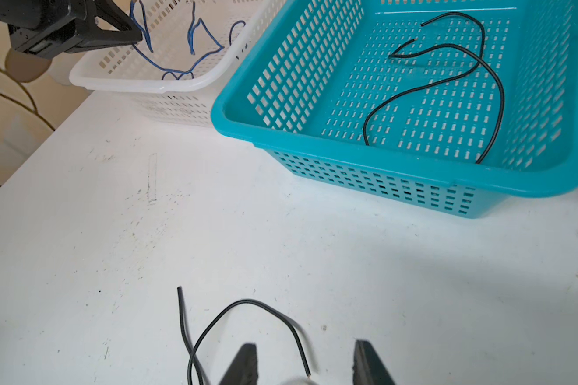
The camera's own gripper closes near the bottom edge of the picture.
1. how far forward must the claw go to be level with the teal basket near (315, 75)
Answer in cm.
32
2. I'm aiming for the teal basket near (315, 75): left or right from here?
right
